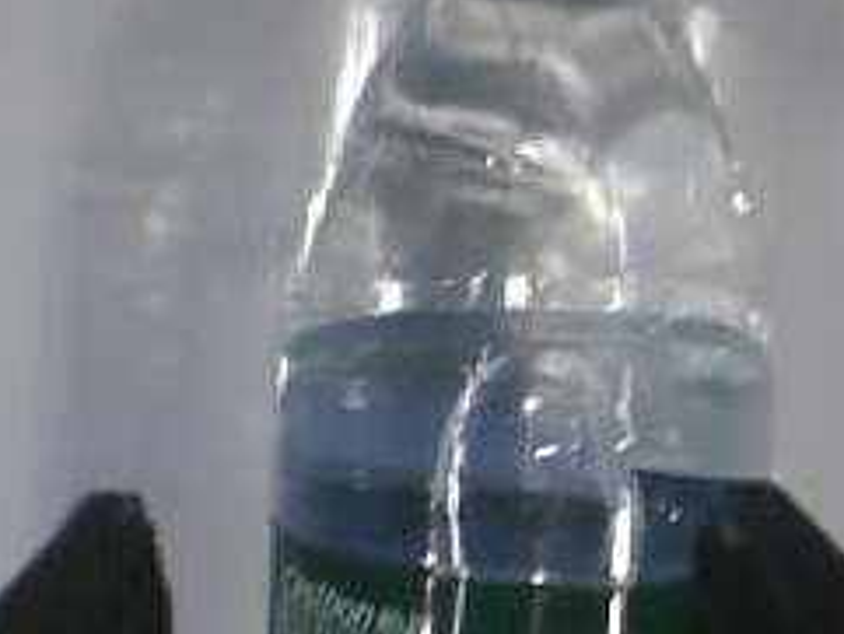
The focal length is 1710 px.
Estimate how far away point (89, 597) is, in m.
0.099
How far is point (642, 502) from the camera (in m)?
0.192
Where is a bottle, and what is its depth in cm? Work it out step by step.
Location: (527, 383)
Edges: (281, 417), (767, 436)
Span in pixels = sqrt((767 - 281)^2 + (436 - 417)^2) = 486 px
Physical span ≈ 5.9 cm
Distance = focal length * physical span / span in pixels = 1710 * 5.9 / 486 = 20.8 cm
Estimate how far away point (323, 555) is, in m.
0.198
